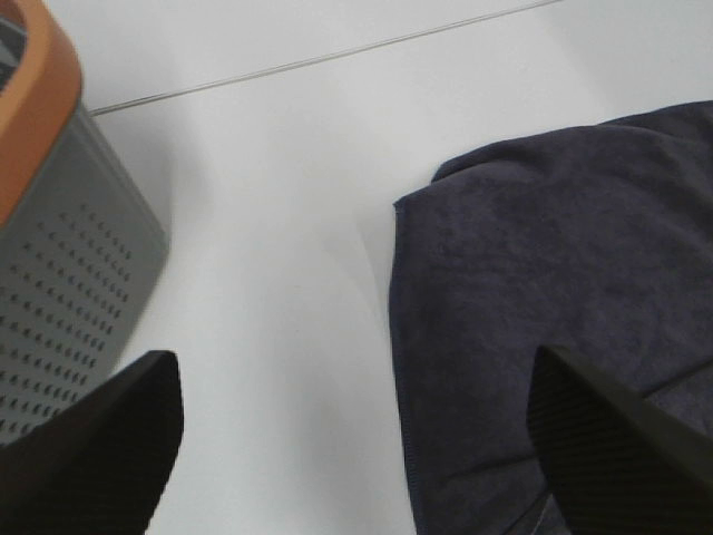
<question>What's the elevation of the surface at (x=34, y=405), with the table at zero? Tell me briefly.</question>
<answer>It's 7 cm up.</answer>
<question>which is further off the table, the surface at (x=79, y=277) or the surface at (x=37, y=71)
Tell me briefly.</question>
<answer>The surface at (x=37, y=71) is higher.</answer>
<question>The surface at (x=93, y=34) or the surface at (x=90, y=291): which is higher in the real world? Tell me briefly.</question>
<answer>It's the surface at (x=90, y=291).</answer>
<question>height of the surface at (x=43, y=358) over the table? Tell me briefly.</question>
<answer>Its height is 8 cm.</answer>
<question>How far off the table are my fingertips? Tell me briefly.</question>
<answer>The drop is 23 cm.</answer>
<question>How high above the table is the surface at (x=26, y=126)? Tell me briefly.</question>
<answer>It's 19 cm up.</answer>
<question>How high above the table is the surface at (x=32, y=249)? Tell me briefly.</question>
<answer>Its height is 14 cm.</answer>
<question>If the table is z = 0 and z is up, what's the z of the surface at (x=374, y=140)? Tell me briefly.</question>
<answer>It's 0 cm up.</answer>
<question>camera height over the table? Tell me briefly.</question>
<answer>The camera is at 36 cm.</answer>
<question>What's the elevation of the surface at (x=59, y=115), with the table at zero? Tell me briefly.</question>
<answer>It's 17 cm up.</answer>
